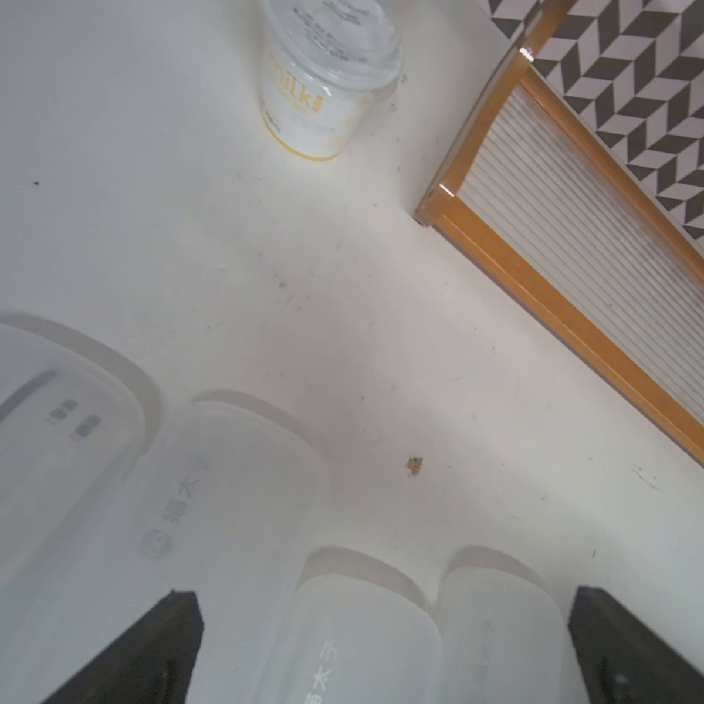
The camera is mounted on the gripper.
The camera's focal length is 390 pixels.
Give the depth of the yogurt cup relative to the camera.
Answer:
0.196 m.
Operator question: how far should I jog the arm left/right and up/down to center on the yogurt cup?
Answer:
Left 0.021 m; up 0.111 m.
